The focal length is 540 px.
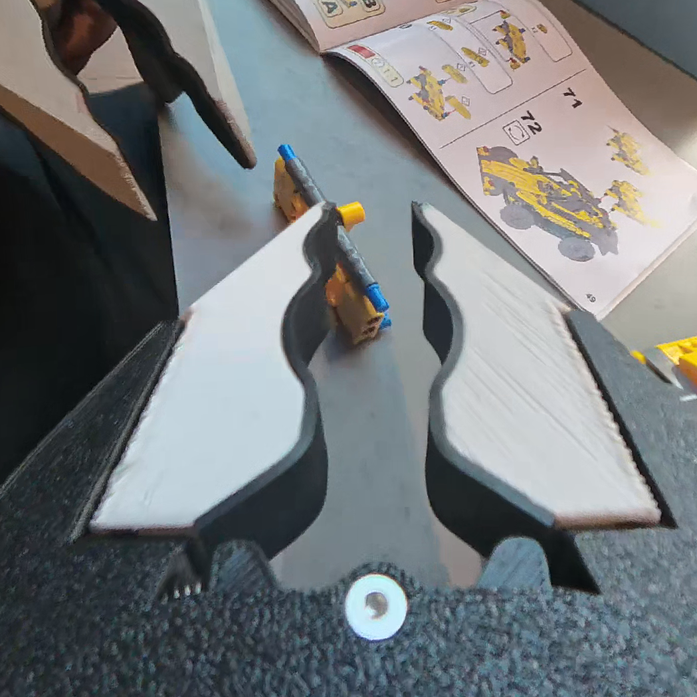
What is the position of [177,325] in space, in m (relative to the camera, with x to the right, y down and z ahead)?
(-0.029, -0.005, 0.095)

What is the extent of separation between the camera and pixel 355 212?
0.581ft

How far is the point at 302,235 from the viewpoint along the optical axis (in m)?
0.117

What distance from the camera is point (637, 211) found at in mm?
241

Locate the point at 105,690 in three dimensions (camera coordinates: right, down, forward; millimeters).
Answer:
(-20, 28, 52)

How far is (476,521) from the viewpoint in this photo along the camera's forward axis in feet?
0.247

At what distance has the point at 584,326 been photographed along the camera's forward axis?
0.092 m

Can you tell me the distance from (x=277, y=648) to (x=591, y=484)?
41 mm

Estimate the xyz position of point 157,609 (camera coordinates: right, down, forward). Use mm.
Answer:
(-18, 24, 57)

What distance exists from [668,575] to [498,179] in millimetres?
204

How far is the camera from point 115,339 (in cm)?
24.2

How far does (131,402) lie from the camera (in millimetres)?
82

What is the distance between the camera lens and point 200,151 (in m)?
0.214

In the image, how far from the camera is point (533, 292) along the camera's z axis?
99 mm
